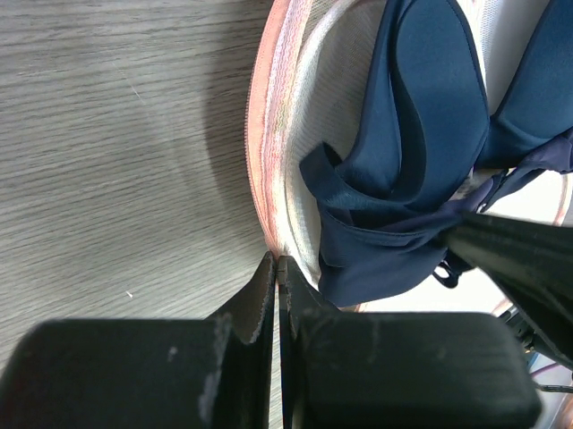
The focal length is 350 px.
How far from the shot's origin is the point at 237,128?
0.518 ft

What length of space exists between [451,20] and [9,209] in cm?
20.4

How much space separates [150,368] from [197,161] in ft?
0.428

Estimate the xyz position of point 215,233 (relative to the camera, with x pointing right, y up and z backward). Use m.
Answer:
(-0.034, -0.008, -0.168)

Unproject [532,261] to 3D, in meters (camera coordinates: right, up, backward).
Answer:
(0.090, -0.017, -0.128)

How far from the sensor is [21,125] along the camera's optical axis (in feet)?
0.383

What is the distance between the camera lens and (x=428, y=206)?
199mm

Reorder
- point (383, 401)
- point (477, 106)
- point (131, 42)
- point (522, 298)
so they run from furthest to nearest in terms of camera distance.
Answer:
point (477, 106)
point (522, 298)
point (131, 42)
point (383, 401)

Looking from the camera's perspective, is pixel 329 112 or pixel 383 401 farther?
pixel 329 112

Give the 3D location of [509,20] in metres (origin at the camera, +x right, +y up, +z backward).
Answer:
(0.129, 0.114, -0.202)

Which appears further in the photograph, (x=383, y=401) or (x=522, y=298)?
(x=522, y=298)

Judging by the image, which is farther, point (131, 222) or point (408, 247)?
point (408, 247)

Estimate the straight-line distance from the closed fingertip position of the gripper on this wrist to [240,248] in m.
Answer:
0.036

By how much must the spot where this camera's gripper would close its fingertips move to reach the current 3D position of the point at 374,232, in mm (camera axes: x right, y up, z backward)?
(42, 11, -7)

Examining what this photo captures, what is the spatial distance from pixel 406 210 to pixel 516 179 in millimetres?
111

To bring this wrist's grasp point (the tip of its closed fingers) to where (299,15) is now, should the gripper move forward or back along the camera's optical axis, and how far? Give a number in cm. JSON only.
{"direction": "back", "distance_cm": 2.8}

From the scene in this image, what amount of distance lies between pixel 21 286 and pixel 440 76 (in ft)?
0.673

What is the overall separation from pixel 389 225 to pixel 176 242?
0.328ft

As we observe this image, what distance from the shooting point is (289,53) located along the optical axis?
123mm

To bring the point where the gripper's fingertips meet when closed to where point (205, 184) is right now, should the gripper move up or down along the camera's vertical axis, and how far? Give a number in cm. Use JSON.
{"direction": "up", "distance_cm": 3.3}

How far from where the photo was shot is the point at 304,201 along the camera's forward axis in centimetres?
16.0

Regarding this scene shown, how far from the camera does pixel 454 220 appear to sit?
155 mm

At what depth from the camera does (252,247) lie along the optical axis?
0.182 meters

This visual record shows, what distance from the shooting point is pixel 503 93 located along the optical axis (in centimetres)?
21.4

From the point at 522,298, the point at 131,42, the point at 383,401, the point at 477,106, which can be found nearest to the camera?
the point at 383,401

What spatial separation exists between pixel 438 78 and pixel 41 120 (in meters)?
0.171

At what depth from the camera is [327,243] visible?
6.06 inches
